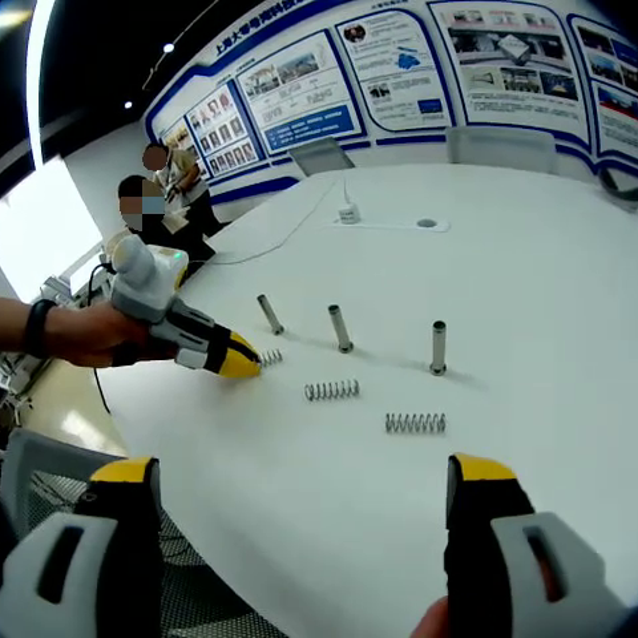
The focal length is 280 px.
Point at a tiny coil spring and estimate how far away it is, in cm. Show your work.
Location: (347, 388)
Edge pixels: (304, 393), (359, 387)
Size in the image = sqrt((359 - 304)**2 + (393 - 387)**2) = 55 px
Physical size ~ 5.4 cm
Distance from the camera = focal length * physical size / size in the image = 280 * 5.4 / 55 = 27.5 cm
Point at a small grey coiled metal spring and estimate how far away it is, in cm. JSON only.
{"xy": [270, 358], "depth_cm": 33.3}
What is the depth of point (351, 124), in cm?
184.5
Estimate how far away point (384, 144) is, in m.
1.83
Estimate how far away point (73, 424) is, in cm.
161.2
